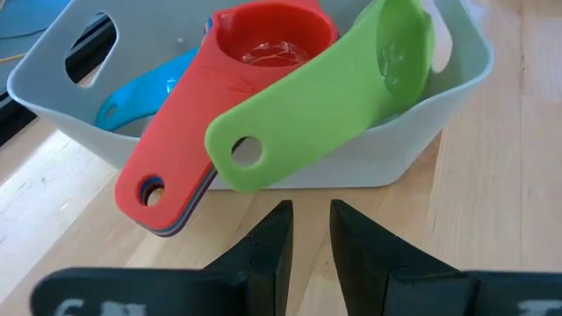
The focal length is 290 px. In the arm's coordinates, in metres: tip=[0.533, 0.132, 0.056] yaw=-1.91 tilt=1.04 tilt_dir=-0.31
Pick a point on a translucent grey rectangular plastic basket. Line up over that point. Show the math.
Translucent grey rectangular plastic basket: pixel (426, 132)
Where the gripper would land: (308, 260)
Offset right in the picture ≈ 0.052 m
Offset up in the picture ≈ 0.033 m
Picture right, in the arm's axes = (cos(yaw), sin(yaw)) = (cos(-1.91), sin(-1.91)) = (-0.333, -0.943)
Picture up, in the arm's axes = (-sin(yaw), cos(yaw)) = (0.943, -0.333)
Move = offset right × picture right + offset up × picture up = 0.052 × (-0.333, -0.943) + 0.033 × (0.943, -0.333) = (0.014, -0.060) m
New position = tip + move = (0.533, 0.132) + (0.014, -0.060) = (0.547, 0.072) m
Distance to move = √(0.014² + (-0.060)²) = 0.062 m
Lined up to begin with (within 0.02 m)? 0.062 ≥ 0.02, so no
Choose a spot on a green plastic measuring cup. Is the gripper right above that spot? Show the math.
Green plastic measuring cup: pixel (351, 96)
Where the gripper would land: (308, 260)
Offset right in the picture ≈ 0.017 m
Offset up in the picture ≈ 0.035 m
Picture right, in the arm's axes = (cos(yaw), sin(yaw)) = (cos(-1.91), sin(-1.91)) = (-0.333, -0.943)
Picture up, in the arm's axes = (-sin(yaw), cos(yaw)) = (0.943, -0.333)
Move = offset right × picture right + offset up × picture up = 0.017 × (-0.333, -0.943) + 0.035 × (0.943, -0.333) = (0.027, -0.028) m
New position = tip + move = (0.533, 0.132) + (0.027, -0.028) = (0.560, 0.104) m
Distance to move = √(0.027² + (-0.028)²) = 0.039 m
Lined up (within 0.02 m)? 0.039 ≥ 0.02, so no
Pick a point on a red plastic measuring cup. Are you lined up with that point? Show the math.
Red plastic measuring cup: pixel (272, 44)
Where the gripper would land: (308, 260)
Offset right in the picture ≈ -0.016 m
Offset up in the picture ≈ 0.099 m
Picture right, in the arm's axes = (cos(yaw), sin(yaw)) = (cos(-1.91), sin(-1.91)) = (-0.333, -0.943)
Picture up, in the arm's axes = (-sin(yaw), cos(yaw)) = (0.943, -0.333)
Move = offset right × picture right + offset up × picture up = -0.016 × (-0.333, -0.943) + 0.099 × (0.943, -0.333) = (0.099, -0.018) m
New position = tip + move = (0.533, 0.132) + (0.099, -0.018) = (0.632, 0.114) m
Distance to move = √(0.099² + (-0.018)²) = 0.101 m
Lined up (within 0.02 m)? 0.101 ≥ 0.02, so no
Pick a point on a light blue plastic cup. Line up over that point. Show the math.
Light blue plastic cup: pixel (140, 92)
Where the gripper would land: (308, 260)
Offset right in the picture ≈ -0.085 m
Offset up in the picture ≈ 0.067 m
Picture right, in the arm's axes = (cos(yaw), sin(yaw)) = (cos(-1.91), sin(-1.91)) = (-0.333, -0.943)
Picture up, in the arm's axes = (-sin(yaw), cos(yaw)) = (0.943, -0.333)
Move = offset right × picture right + offset up × picture up = -0.085 × (-0.333, -0.943) + 0.067 × (0.943, -0.333) = (0.091, 0.058) m
New position = tip + move = (0.533, 0.132) + (0.091, 0.058) = (0.624, 0.190) m
Distance to move = √(0.091² + 0.058²) = 0.108 m
Lined up to begin with (within 0.02 m)? 0.108 ≥ 0.02, so no
